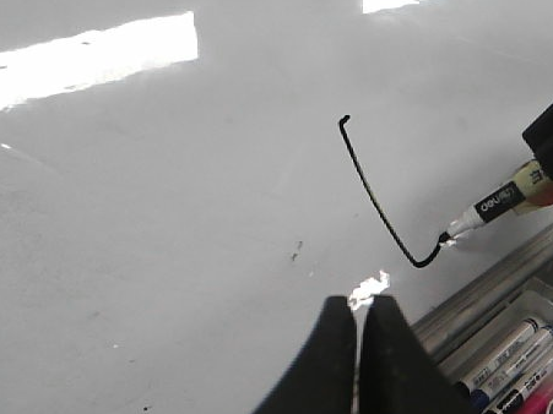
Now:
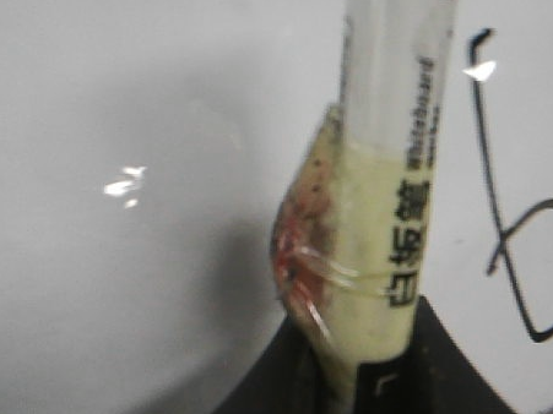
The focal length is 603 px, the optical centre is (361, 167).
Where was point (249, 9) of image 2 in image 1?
[223, 121]
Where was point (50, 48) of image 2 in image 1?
[151, 147]
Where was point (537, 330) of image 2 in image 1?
[414, 259]
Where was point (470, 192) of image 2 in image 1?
[351, 189]
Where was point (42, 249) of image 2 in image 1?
[162, 225]
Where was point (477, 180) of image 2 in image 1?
[353, 183]
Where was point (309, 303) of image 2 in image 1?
moved
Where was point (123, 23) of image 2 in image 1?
[175, 135]
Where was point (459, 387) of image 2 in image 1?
on the gripper
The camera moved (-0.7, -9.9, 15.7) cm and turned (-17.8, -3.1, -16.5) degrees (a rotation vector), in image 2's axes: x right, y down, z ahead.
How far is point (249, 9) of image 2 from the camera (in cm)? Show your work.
In image 1: (223, 121)
Lens distortion: small
Corrected for the turn = (223, 121) rotated by (17.8, 3.1, 16.5) degrees = (295, -111)
Parallax in y = -111 - 9 = -120 px
Pixels from centre = -111 - 167 = -278 px
Depth = (focal length · move down - pixels from centre · move ahead) / parallax = (603 · (-9.9) - (-278) · 15.7) / (-120) = (-5969.7 - (-4364.6)) / (-120) = -1605.1 / (-120) = 13.4 cm
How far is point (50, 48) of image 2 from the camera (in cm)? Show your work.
In image 1: (151, 147)
Lens distortion: small
Corrected for the turn = (151, 147) rotated by (17.8, 3.1, 16.5) degrees = (215, -104)
Parallax in x = 215 - 50 = 165 px
Pixels from centre = 215 - 361 = -146 px
Depth = (focal length · move right - pixels from centre · move ahead) / parallax = (603 · (-0.7) - (-146) · 15.7) / 165 = (-422.1 - (-2292.2)) / 165 = 1870.1 / 165 = 11.3 cm
